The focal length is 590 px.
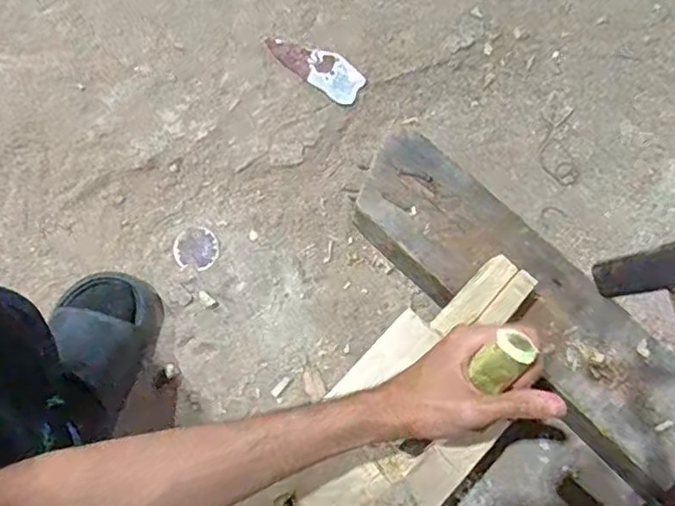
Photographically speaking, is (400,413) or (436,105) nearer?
(400,413)

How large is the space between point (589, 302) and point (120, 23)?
2.188 feet

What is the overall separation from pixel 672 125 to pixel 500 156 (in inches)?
8.64

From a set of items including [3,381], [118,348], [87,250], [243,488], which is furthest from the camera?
[87,250]

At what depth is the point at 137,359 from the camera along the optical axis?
25.74 inches

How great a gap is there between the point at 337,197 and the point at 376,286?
0.119m

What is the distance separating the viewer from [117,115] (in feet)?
2.415

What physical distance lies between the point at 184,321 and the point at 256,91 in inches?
11.86

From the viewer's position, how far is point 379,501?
0.518 m

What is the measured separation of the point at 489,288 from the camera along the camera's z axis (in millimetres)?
581

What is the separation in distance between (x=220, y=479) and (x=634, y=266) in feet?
0.895

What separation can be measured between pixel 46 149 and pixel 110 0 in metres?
0.224

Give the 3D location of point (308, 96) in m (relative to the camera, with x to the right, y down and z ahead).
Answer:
(-0.036, -0.197, 0.744)

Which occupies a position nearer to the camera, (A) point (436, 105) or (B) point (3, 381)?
(B) point (3, 381)

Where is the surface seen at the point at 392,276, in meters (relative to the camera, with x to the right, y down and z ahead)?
(0.064, 0.028, 0.698)

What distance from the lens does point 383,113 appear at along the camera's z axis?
0.756 meters

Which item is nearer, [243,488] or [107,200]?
[243,488]

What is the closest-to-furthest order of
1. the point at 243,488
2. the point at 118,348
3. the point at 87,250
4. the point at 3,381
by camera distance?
the point at 243,488 → the point at 3,381 → the point at 118,348 → the point at 87,250

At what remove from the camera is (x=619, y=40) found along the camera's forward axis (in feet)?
2.584

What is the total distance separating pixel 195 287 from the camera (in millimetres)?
695

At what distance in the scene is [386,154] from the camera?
2.144 ft

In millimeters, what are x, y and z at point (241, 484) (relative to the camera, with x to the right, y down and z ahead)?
(-64, 153, 389)

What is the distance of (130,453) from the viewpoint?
359 mm
